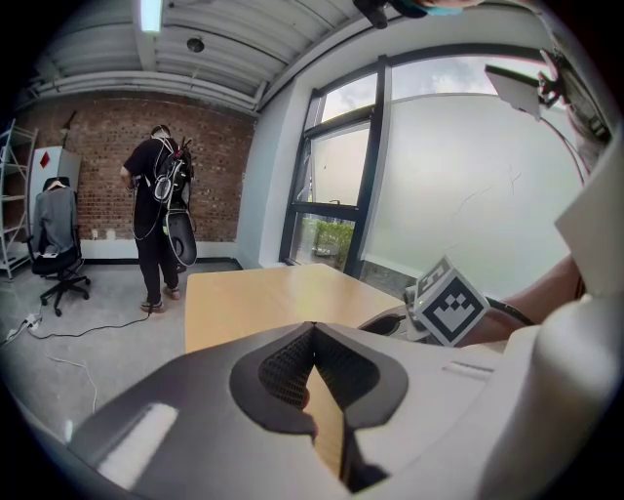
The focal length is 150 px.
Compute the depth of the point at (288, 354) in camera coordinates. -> Close to 3.3 inches.
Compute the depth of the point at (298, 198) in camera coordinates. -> Close to 63.3 inches.
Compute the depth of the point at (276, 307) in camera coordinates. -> Close to 14.2 inches.
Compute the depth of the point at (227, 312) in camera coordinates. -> Close to 11.6 inches.
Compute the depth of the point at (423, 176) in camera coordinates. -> Close to 28.6 inches.
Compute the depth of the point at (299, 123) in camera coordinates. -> Close to 53.7 inches.
